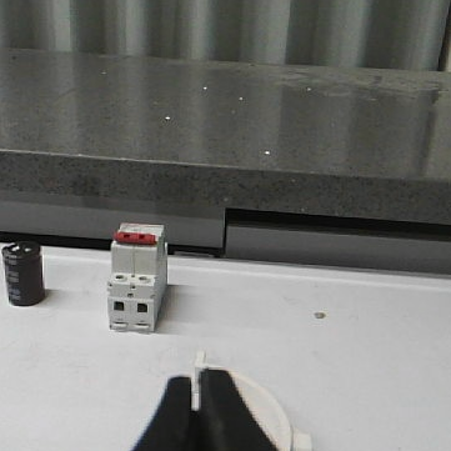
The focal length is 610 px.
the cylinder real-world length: 5.3 cm
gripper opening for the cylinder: 2.8 cm
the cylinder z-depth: 49.2 cm
